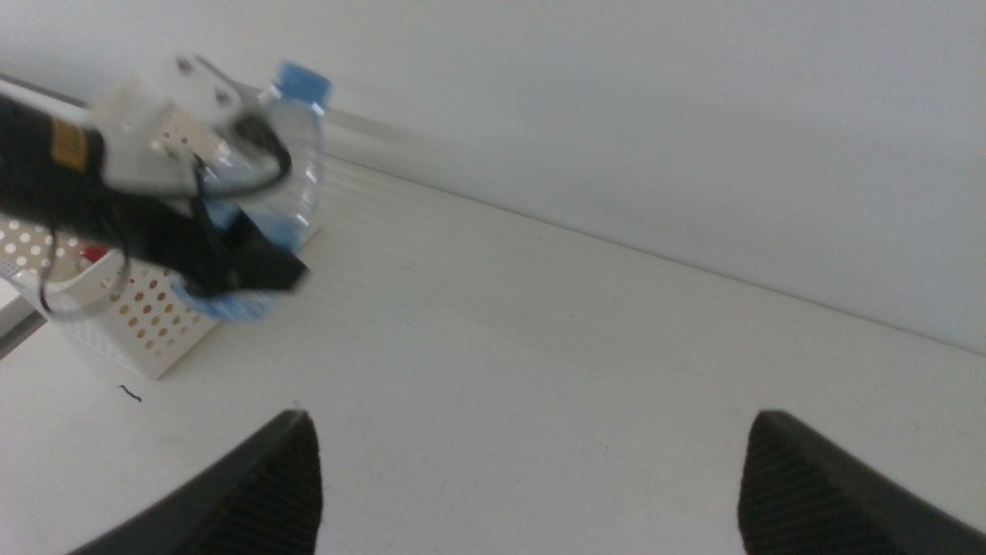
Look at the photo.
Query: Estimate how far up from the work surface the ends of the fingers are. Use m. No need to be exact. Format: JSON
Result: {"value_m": 0.39}
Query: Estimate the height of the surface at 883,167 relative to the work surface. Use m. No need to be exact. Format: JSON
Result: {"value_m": 0.16}
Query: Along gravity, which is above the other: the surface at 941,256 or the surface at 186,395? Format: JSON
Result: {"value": "surface at 941,256"}
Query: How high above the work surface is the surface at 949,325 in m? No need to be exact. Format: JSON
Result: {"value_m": 0.03}
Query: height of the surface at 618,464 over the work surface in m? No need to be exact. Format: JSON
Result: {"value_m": 0.00}
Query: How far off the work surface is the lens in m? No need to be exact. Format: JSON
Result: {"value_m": 0.50}
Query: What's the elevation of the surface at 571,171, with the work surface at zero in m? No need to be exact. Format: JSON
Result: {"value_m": 0.07}
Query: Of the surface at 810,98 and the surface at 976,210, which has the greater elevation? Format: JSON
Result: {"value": "surface at 810,98"}
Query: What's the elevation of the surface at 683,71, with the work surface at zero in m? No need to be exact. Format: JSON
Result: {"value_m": 0.20}
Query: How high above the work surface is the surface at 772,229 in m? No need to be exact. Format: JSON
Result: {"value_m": 0.07}
